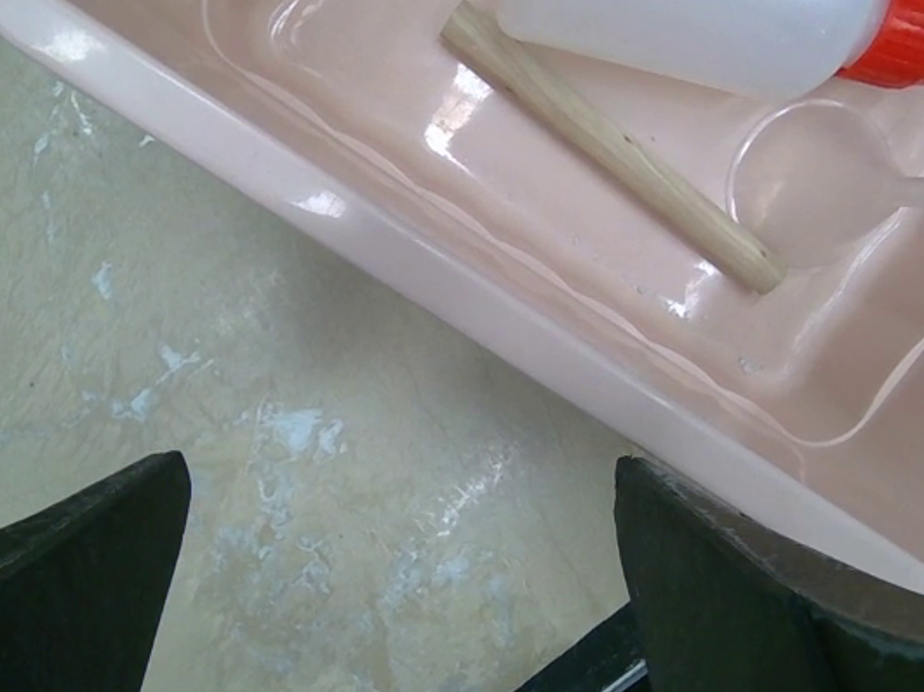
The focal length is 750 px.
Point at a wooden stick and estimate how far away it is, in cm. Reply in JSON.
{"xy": [500, 58], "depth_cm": 25.5}
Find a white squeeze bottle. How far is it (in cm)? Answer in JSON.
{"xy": [742, 9], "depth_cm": 21.6}
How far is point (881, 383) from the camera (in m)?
0.261
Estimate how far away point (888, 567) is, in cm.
15.1
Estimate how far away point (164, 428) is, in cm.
28.8
